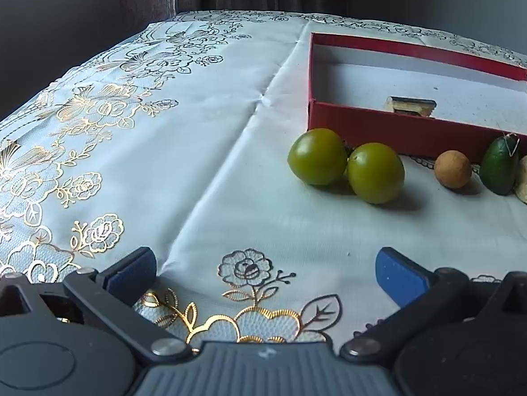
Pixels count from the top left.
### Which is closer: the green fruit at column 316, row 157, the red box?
When the green fruit at column 316, row 157 and the red box are compared by distance to the camera, the closer is the green fruit.

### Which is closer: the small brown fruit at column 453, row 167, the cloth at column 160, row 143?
When the small brown fruit at column 453, row 167 and the cloth at column 160, row 143 are compared by distance to the camera, the closer is the small brown fruit.

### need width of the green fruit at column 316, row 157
A gripper closing on the green fruit at column 316, row 157 needs an opening of about 3.3 cm.

